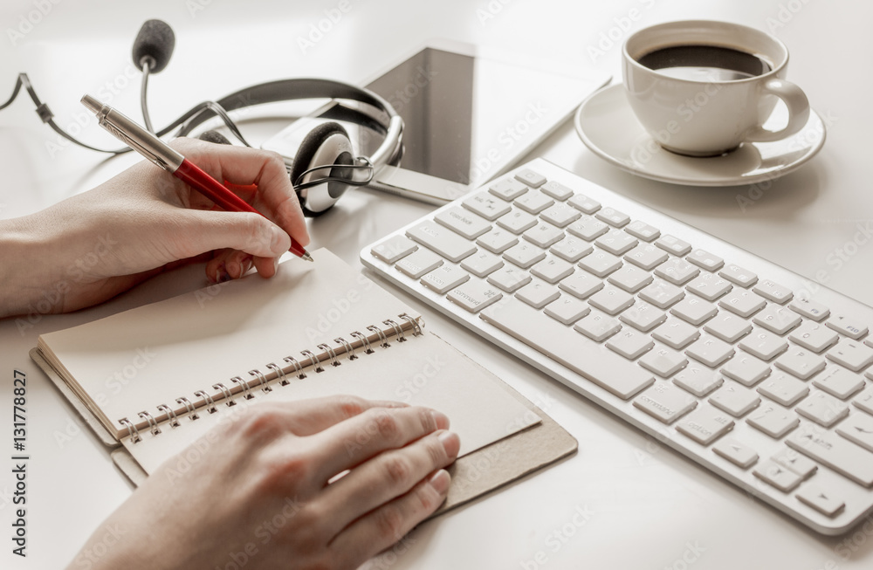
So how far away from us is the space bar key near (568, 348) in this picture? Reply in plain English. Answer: About 0.562 meters from the camera.
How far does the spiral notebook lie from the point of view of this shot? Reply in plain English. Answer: 0.557 meters.
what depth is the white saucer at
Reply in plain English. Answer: I'd say 0.684 meters.
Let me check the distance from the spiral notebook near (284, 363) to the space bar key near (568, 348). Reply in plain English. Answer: Around 0.129 meters, point to point.
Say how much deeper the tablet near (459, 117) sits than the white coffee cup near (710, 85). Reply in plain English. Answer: By about 0.113 meters.
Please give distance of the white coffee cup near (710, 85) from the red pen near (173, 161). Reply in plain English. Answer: About 0.277 meters apart.
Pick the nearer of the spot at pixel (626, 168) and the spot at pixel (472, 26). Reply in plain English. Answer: That's the spot at pixel (626, 168).
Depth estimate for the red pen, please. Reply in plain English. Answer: Close to 0.601 meters.
